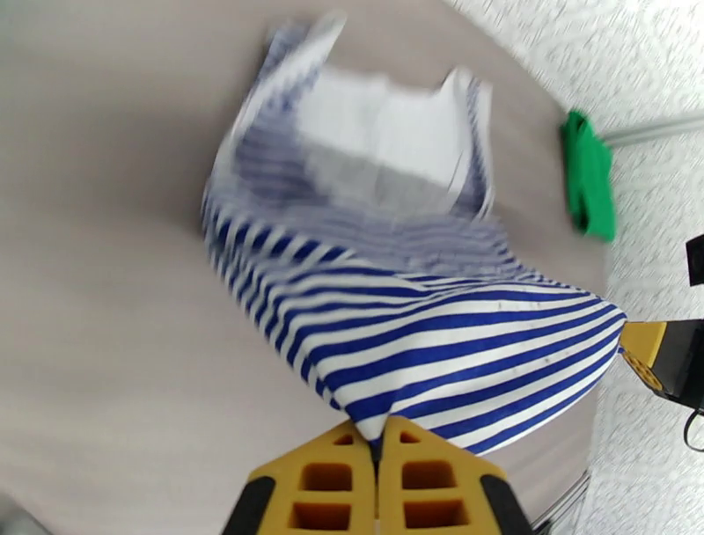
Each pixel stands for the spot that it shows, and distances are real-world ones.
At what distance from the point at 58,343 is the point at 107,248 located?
0.06 m

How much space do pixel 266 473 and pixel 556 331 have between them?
5.69 inches

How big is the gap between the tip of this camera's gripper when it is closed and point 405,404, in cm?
1.4

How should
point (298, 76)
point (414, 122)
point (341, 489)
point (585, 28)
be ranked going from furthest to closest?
point (585, 28)
point (414, 122)
point (298, 76)
point (341, 489)

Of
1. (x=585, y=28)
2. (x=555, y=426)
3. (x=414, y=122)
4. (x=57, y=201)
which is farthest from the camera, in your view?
(x=555, y=426)

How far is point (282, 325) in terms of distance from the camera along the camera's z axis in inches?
4.28

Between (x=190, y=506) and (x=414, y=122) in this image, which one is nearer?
(x=190, y=506)

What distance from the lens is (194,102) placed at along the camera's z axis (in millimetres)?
187

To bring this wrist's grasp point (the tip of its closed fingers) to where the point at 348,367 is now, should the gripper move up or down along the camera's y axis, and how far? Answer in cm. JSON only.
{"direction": "up", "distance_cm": 2.2}

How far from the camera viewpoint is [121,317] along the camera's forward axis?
156mm

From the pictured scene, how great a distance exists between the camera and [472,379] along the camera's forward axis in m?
0.11

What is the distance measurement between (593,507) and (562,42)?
92.7cm

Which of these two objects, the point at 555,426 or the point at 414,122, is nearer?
the point at 414,122

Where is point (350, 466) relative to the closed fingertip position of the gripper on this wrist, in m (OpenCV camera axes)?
(-0.005, -0.007, -0.023)

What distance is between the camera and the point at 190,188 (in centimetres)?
18.6

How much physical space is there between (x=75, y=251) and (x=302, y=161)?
15.0 centimetres

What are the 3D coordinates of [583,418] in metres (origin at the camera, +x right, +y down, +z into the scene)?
(0.401, 0.283, 0.528)

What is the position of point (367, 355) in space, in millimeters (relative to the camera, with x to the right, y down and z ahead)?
(1, 25, 96)

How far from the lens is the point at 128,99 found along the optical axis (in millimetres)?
161

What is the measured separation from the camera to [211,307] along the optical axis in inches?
7.44

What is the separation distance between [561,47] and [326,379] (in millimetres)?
567

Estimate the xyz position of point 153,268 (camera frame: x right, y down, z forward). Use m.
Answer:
(-0.109, 0.004, 0.170)

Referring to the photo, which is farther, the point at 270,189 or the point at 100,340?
the point at 270,189

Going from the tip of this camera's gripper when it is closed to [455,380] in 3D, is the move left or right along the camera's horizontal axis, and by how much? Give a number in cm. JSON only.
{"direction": "right", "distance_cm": 2.7}

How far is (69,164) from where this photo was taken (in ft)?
0.46

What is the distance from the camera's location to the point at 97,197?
151 mm
